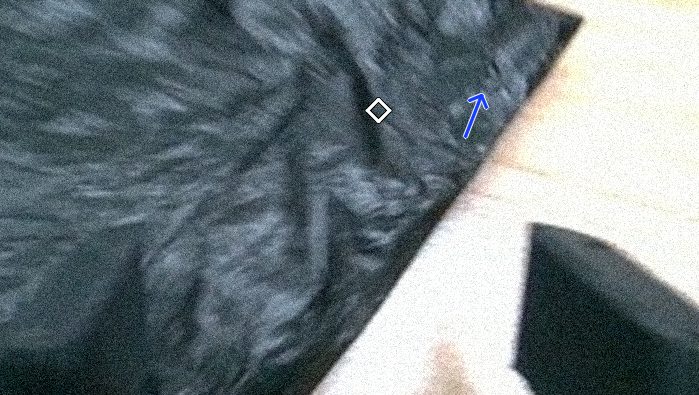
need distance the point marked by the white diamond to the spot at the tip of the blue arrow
~2.1 centimeters
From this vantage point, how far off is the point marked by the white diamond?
~13.9 centimeters
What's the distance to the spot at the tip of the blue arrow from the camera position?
~14.0 centimeters
